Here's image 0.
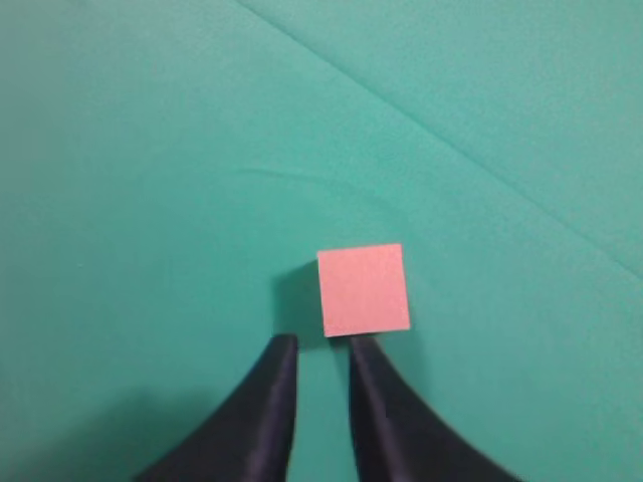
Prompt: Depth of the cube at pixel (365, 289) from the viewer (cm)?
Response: Roughly 17.4 centimetres.

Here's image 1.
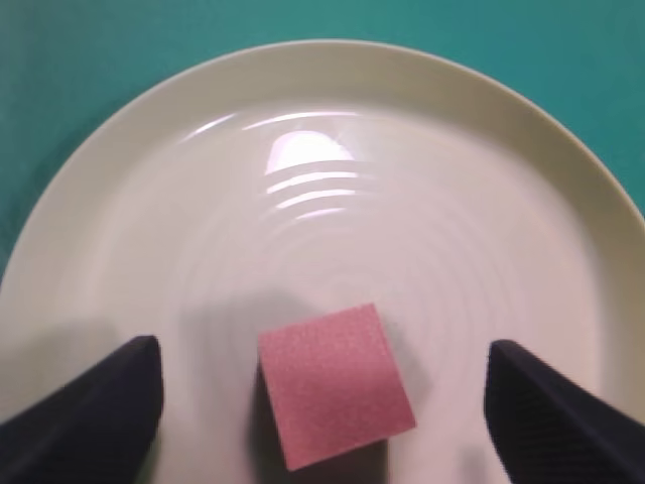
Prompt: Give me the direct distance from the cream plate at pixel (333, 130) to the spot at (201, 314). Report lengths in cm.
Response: It's about 8.7 centimetres.

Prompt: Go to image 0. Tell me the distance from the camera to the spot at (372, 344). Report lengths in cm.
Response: Estimated at 10.9 centimetres.

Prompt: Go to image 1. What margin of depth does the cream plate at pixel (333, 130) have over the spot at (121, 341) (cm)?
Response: About 4.1 centimetres.

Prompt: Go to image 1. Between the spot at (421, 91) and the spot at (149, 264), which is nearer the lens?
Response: The spot at (149, 264) is the nearer one.

